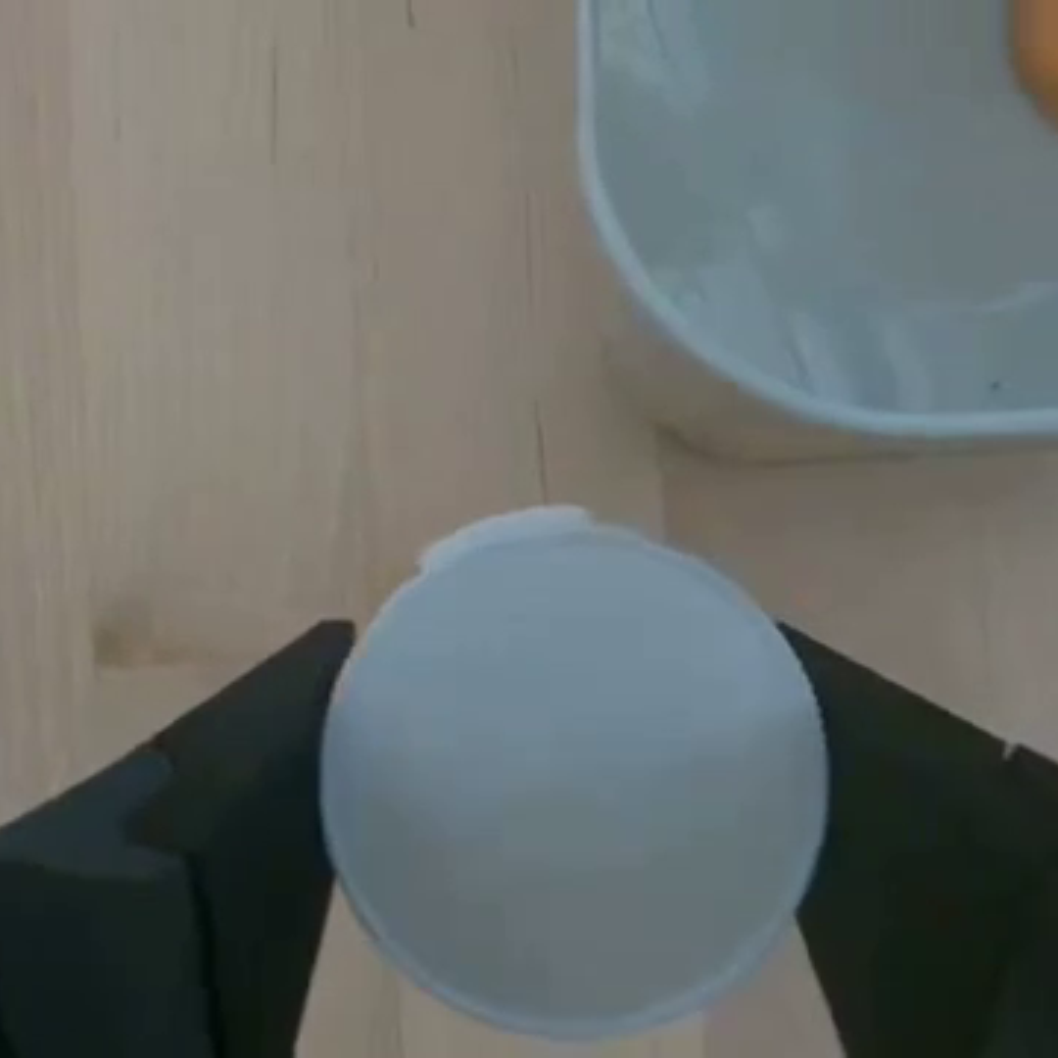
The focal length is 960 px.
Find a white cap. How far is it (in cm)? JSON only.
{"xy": [577, 753], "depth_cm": 7.7}
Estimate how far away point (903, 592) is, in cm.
14.3
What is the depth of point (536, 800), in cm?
7.7
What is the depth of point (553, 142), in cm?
15.2
